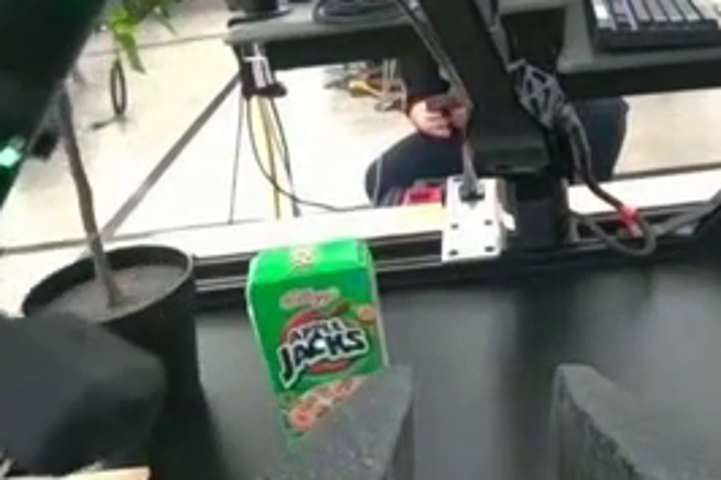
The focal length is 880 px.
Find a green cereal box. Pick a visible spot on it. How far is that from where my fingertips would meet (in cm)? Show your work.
Where the fingertips would meet: pixel (487, 403), depth ≈ 11.0 cm
Green cereal box: pixel (310, 280), depth ≈ 52.7 cm
Ahead = object depth - fingertip depth = 52.7 - 11.0 = 41.7 cm
Right of the fingertips ≈ -6.8 cm
Down from the fingertips ≈ -0.1 cm
Distance = sqrt(ahead^2 + right^2 + down^2) = sqrt(41.7^2 + (-6.8)^2 + (-0.1)^2) = 42.3 cm
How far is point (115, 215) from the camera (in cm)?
332.0
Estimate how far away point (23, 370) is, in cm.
22.0
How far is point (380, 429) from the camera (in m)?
0.09
